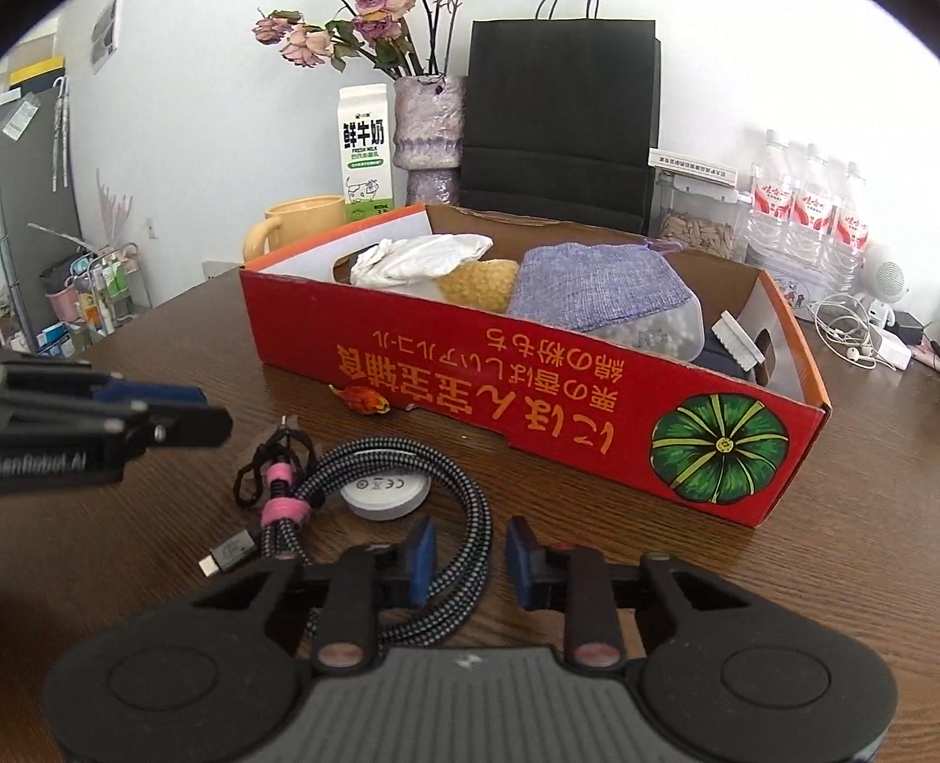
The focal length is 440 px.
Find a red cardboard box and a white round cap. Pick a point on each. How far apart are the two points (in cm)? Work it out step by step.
Red cardboard box: pixel (716, 444), depth ≈ 15.7 cm
White round cap: pixel (383, 496), depth ≈ 16.0 cm
Gap across the image ≈ 13.3 cm
Depth gap = 16.0 − 15.7 = 0.3 cm
Straight-line distance = √(gap across the image² + depth gap²) = √(13.3² + 0.3²) = 13.3 cm
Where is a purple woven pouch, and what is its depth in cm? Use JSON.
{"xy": [576, 287], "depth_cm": 21.1}
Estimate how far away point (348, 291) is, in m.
0.20
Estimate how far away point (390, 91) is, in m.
0.49
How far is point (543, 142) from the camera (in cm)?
46.0
